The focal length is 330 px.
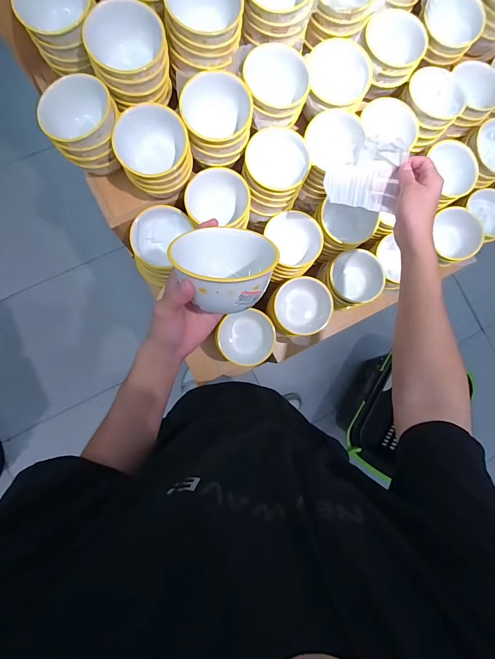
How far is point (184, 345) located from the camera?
1.330 feet

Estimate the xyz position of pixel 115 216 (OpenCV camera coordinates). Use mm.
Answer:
(-253, -216, 635)

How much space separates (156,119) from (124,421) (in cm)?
48.0

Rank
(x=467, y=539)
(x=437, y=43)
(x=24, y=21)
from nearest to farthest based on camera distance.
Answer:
(x=467, y=539) < (x=24, y=21) < (x=437, y=43)

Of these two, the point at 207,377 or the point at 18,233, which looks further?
the point at 18,233

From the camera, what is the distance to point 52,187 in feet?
5.429

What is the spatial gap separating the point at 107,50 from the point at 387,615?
0.768 meters

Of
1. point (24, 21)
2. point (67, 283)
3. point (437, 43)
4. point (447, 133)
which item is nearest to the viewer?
point (24, 21)

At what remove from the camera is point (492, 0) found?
626mm

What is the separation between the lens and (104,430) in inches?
16.74

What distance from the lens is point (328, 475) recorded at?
0.395 metres

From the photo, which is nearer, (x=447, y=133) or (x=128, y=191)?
(x=128, y=191)

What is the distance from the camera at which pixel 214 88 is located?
21.37 inches

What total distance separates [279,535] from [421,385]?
0.895 ft

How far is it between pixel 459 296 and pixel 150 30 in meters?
1.880

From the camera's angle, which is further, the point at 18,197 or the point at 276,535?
the point at 18,197

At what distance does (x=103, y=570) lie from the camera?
0.236 metres

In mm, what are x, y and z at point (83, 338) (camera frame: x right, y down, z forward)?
(-807, 47, 1633)

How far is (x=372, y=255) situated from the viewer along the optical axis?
72.0 cm

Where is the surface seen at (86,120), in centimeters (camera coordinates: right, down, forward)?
(-27.5, -35.8, 56.9)

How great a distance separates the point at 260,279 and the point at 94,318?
1.507 meters

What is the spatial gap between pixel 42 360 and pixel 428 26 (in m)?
1.810

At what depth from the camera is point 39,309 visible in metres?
1.587
